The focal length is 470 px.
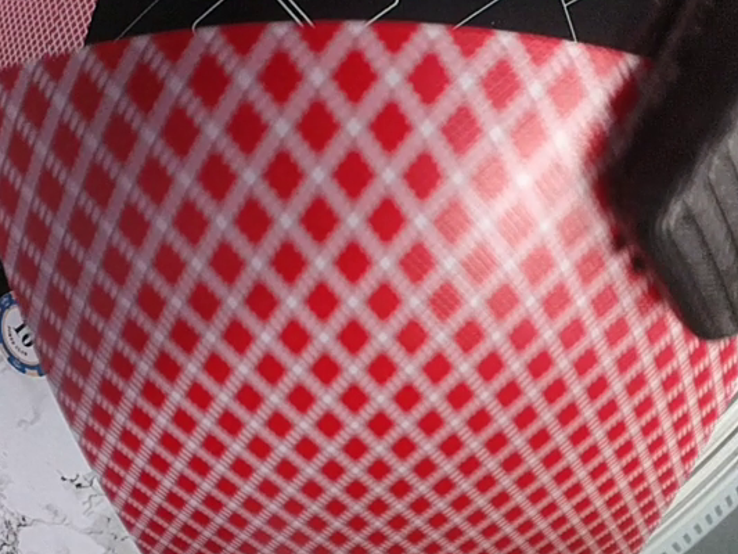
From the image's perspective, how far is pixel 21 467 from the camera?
205 mm

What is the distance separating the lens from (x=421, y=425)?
4.1cm

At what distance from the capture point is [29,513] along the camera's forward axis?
0.702 ft

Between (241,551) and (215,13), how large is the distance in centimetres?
17.7

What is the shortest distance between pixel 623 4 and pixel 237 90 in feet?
0.664

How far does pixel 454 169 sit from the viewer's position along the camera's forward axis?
0.033 meters

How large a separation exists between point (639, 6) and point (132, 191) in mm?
216

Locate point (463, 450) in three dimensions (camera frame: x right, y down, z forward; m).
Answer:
(0.009, 0.017, 0.042)

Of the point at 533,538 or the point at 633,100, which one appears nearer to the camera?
the point at 633,100

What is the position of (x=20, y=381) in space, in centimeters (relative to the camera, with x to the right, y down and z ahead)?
(-18.1, 5.1, 19.1)

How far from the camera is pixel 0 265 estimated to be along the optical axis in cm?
17.0

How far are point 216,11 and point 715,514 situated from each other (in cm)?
42.7

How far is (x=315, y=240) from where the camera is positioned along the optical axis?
1.39 inches

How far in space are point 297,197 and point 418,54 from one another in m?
0.014

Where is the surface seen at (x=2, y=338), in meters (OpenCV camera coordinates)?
(-0.165, 0.025, 0.165)

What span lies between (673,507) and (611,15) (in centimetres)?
29.4

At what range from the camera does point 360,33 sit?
0.030m

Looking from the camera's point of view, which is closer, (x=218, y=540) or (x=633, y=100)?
(x=633, y=100)

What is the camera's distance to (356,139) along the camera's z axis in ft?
0.107

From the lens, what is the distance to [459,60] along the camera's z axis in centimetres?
3.1

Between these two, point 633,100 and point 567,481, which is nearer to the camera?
point 633,100
